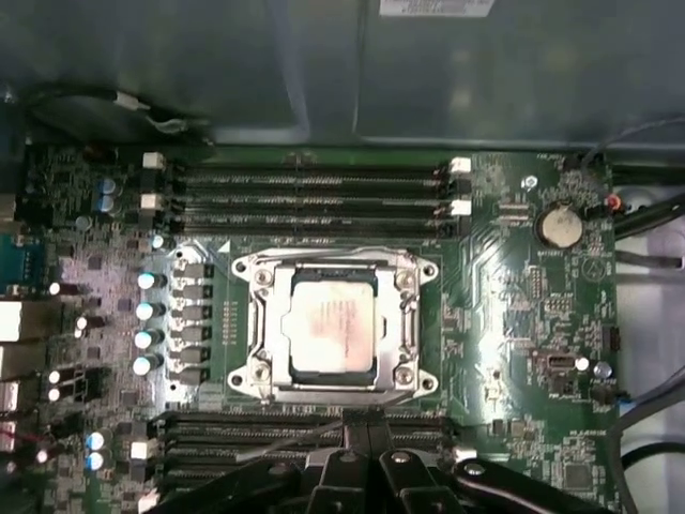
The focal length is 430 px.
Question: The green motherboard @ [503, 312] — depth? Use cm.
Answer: Approximately 21.3 cm.

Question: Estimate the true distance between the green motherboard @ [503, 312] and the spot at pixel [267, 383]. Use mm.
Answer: Approximately 122 mm.

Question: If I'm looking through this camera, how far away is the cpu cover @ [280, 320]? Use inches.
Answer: Approximately 8.1 in.

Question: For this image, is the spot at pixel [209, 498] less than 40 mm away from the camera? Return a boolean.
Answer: False

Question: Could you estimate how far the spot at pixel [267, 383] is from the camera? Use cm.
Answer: Approximately 20.4 cm.

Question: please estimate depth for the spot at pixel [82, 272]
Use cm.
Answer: Approximately 21.3 cm.

